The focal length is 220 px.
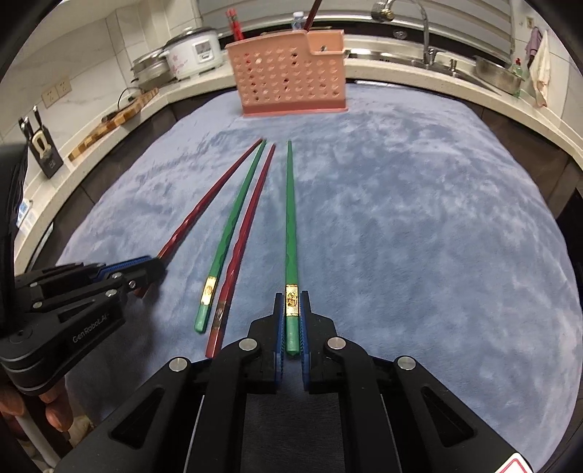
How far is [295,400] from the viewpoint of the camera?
0.103m

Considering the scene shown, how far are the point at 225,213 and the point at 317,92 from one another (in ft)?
0.838

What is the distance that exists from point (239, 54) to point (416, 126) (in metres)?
0.295

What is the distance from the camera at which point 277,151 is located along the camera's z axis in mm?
250

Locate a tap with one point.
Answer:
[426,28]

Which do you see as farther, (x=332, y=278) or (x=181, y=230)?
(x=181, y=230)

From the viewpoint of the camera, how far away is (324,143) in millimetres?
246

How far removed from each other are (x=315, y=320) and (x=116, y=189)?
0.379m

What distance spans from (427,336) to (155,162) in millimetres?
413

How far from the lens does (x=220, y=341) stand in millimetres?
128

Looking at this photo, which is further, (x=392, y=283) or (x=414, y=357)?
(x=392, y=283)

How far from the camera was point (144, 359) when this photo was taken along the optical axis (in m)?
0.124

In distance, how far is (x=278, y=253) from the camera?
0.164 m

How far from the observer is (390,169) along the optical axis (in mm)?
202

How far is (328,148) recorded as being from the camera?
23.7 centimetres

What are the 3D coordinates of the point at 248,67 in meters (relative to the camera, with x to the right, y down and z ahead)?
(-0.072, -0.285, 0.275)

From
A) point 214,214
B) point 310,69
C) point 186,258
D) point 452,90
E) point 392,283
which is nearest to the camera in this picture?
point 392,283

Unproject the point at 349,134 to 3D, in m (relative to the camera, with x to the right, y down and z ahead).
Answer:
(0.071, -0.138, 0.253)
